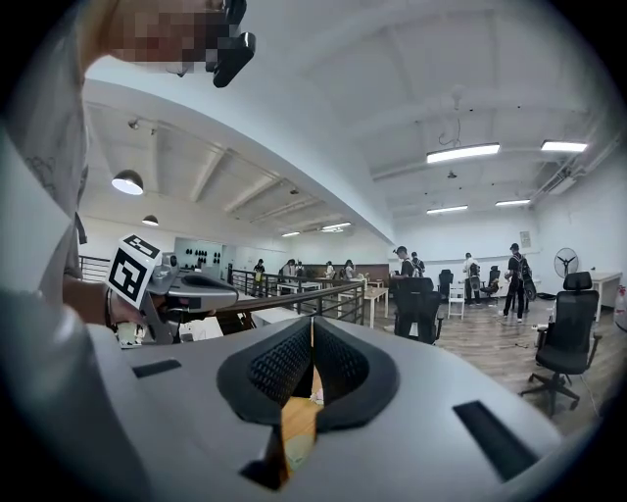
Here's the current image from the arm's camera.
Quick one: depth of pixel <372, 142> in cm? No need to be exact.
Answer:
233
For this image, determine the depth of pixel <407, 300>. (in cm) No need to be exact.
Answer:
139
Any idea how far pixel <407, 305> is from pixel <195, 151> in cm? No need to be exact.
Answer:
488
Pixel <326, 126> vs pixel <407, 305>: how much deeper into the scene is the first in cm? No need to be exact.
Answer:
37
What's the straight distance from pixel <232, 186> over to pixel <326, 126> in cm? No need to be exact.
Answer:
365
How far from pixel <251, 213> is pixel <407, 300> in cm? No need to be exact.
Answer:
611
